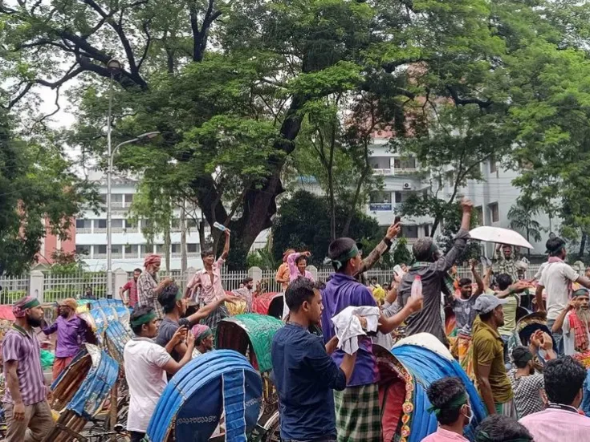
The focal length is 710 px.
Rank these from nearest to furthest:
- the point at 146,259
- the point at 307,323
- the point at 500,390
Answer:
1. the point at 307,323
2. the point at 500,390
3. the point at 146,259

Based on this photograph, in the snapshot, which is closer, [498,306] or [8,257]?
[498,306]

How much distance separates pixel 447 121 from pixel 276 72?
8.52 m

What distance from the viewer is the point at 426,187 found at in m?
45.5

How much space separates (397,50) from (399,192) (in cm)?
2397

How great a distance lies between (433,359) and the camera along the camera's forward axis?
205 inches

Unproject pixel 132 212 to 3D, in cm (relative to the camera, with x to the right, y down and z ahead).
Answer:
(-1052, -57, 4587)

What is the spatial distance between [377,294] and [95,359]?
9093mm

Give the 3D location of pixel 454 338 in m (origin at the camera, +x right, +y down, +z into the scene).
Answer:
(2.00, 1.47, 8.88)

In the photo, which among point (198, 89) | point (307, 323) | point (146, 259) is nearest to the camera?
point (307, 323)

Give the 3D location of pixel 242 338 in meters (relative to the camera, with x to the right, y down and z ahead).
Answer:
(-0.57, 1.25, 7.59)

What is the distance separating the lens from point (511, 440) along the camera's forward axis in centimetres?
330

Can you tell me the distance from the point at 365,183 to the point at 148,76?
11.6m

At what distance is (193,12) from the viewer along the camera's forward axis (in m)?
26.9

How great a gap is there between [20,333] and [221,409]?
87.7 inches

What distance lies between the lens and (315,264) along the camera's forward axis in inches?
1244

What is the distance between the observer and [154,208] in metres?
33.0

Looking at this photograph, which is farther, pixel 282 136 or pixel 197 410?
pixel 282 136

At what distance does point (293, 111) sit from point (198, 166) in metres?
4.17

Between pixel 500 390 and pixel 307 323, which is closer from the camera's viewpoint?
pixel 307 323

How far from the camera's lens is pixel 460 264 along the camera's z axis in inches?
1212

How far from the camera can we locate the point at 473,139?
96.2 feet

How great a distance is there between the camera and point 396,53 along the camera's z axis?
23.8m
